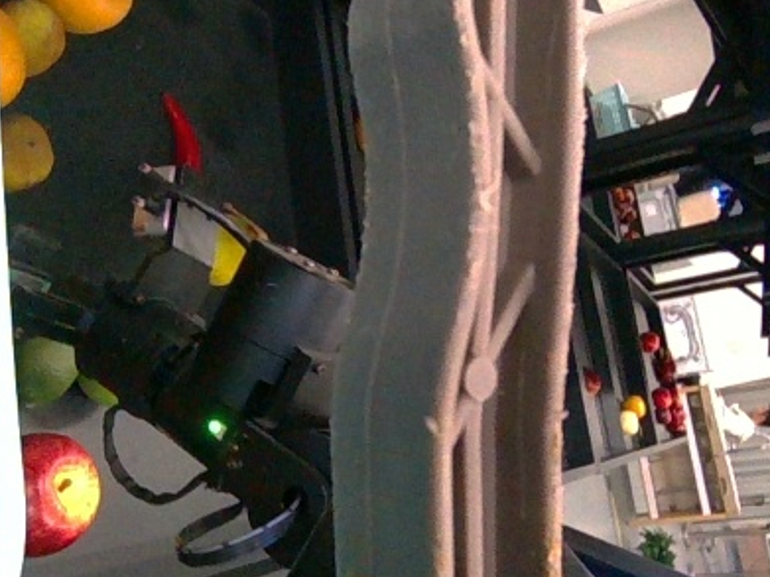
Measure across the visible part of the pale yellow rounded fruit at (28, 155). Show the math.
Actual size ≈ 5.2 cm
Endpoints: (28, 117), (28, 188)
Size in pixels = 188 - 117 = 71 px
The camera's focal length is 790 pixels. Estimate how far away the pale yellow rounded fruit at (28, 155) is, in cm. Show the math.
Distance = focal length × actual size / size in pixels = 790 × 5.2 / 71 = 57.9 cm
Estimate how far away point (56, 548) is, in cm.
51.8
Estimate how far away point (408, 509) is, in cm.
6.3
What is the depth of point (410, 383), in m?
0.065
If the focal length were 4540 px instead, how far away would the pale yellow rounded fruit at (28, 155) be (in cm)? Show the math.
Distance = focal length × actual size / size in pixels = 4540 × 5.2 / 71 = 332.5 cm
